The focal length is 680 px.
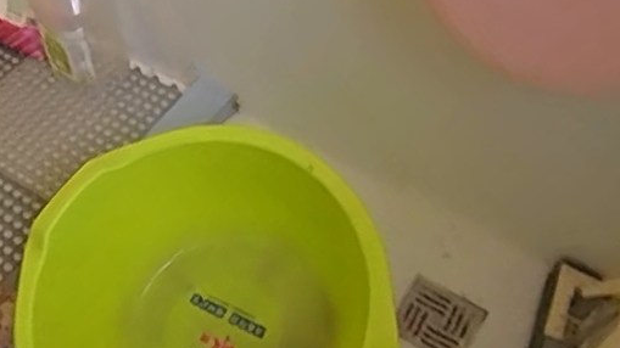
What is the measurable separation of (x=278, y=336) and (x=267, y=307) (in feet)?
0.137

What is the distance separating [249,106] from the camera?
3.898ft

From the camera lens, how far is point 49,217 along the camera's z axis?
780 millimetres

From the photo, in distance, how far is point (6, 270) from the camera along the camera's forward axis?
955 mm

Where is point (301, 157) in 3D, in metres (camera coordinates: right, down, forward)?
(-0.014, -0.019, 0.786)

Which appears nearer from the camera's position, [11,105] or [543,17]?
[543,17]

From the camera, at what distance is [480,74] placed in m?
1.061

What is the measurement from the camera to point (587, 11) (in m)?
0.578

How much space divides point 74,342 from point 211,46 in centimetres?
56.1

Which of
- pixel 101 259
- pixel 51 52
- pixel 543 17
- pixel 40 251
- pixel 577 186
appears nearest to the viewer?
pixel 543 17

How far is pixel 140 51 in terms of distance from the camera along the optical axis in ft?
3.945

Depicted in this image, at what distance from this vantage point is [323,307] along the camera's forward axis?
2.952 feet

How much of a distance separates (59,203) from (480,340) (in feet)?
2.060

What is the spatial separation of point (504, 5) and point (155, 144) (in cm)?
42.0

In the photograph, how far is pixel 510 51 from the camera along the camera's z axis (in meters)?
0.650

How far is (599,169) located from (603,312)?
19.0 cm

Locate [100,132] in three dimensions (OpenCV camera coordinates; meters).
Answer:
(-0.362, -0.072, 1.129)

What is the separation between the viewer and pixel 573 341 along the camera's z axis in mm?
943

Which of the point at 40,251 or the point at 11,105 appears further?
the point at 11,105

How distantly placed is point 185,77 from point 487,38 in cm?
66.9

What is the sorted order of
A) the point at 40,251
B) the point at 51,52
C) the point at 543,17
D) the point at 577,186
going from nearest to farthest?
1. the point at 543,17
2. the point at 40,251
3. the point at 577,186
4. the point at 51,52

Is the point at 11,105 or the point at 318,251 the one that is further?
the point at 11,105

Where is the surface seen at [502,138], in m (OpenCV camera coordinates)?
(0.272, -0.052, 1.057)
